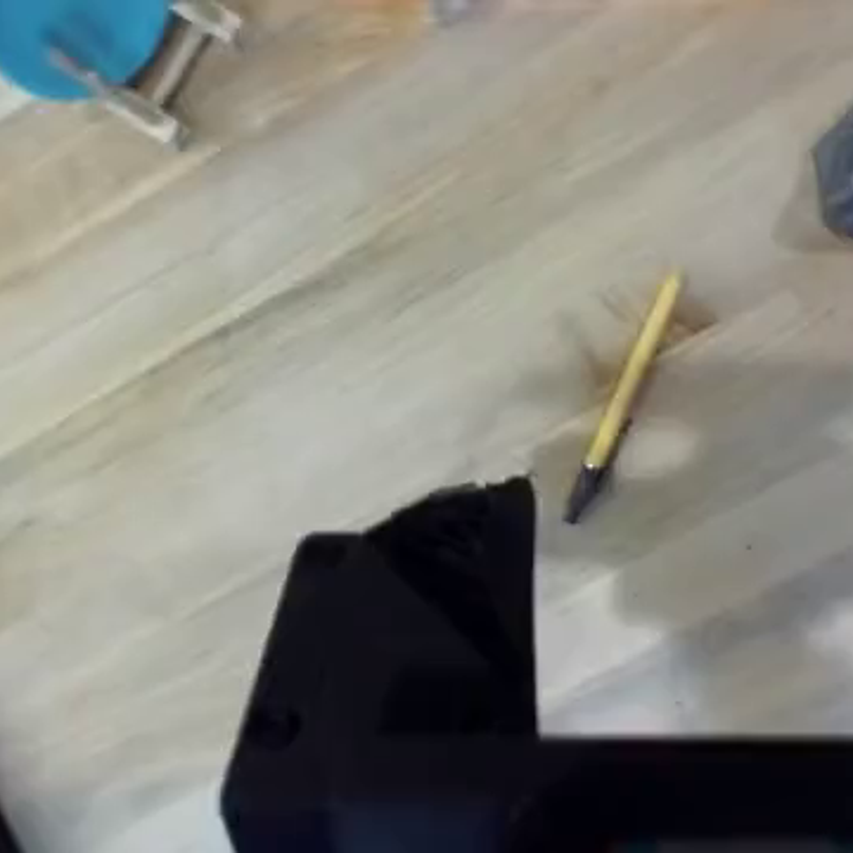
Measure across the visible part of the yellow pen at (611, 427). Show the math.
Actual size ≈ 14.3 cm
Edge pixels: (573, 522), (674, 274)
Apparent size = √((674 - 573)² + (522 - 274)²) = 268 px
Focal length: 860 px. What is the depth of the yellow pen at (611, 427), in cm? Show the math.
Distance = focal length · actual size / apparent size = 860 · 14.3 / 268 = 45.9 cm
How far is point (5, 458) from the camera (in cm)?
51.9
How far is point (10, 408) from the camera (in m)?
0.52
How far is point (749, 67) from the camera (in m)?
0.46
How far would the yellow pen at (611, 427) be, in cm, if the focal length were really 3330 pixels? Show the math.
Distance = focal length · actual size / apparent size = 3330 · 14.3 / 268 = 177.7 cm
